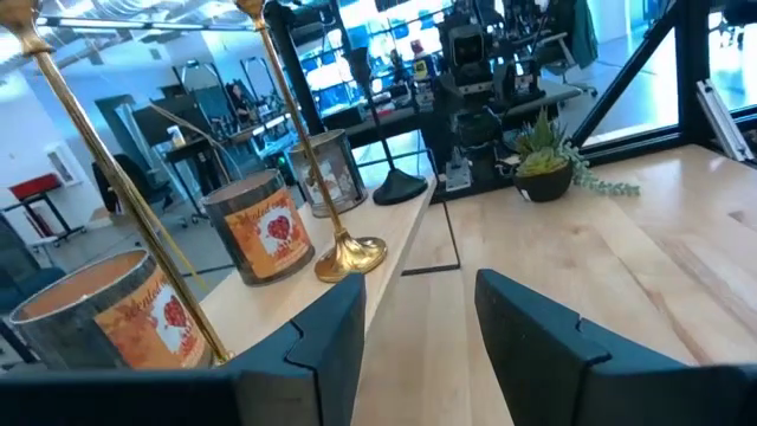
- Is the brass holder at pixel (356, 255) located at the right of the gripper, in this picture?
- No
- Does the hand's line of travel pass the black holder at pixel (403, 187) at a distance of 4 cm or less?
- No
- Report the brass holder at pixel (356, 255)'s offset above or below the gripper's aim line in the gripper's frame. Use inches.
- Down 3.3 in
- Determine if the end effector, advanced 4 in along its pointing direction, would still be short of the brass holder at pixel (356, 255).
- Yes
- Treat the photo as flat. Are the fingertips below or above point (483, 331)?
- Above
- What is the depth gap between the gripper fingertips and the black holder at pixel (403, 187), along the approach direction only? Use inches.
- 13.2 in
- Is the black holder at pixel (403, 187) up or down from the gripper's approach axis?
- Down
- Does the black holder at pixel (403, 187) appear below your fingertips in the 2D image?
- No
